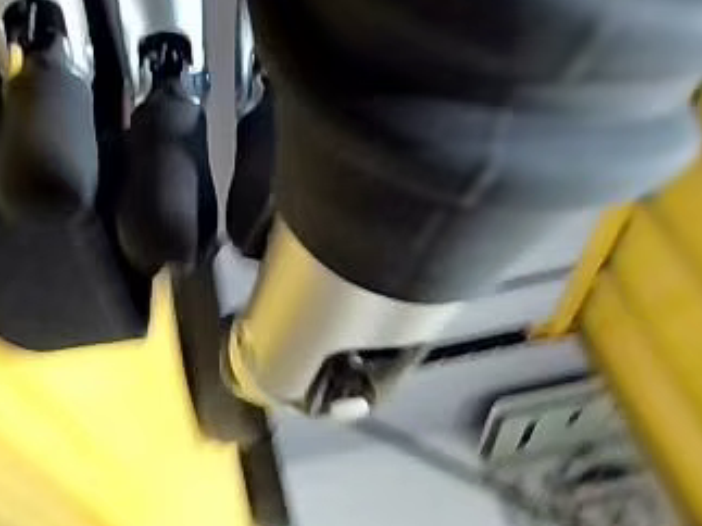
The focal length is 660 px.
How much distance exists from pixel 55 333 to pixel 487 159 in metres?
0.14

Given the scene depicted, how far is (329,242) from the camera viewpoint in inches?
3.08

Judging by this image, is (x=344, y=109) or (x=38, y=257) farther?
(x=38, y=257)

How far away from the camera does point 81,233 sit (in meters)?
0.14

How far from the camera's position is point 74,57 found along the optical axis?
0.11 metres

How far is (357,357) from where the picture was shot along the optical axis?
9.4cm

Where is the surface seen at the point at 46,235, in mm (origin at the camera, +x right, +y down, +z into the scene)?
(-68, -6, 139)

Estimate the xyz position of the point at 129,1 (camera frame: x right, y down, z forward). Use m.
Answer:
(-0.040, -0.047, 0.111)

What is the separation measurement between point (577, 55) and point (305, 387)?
6.2cm

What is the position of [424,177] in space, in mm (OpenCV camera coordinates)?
(7, -9, 67)

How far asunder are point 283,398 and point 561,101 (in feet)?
0.22

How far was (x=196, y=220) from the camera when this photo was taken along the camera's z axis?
0.415 ft

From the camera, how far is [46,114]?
4.03 inches

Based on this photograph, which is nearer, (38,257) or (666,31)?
(666,31)

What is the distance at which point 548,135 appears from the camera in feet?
0.21

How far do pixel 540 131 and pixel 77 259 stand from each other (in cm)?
11.5

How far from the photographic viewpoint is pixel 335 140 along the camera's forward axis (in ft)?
0.23

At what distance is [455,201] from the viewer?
0.223 feet

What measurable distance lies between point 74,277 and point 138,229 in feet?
0.12
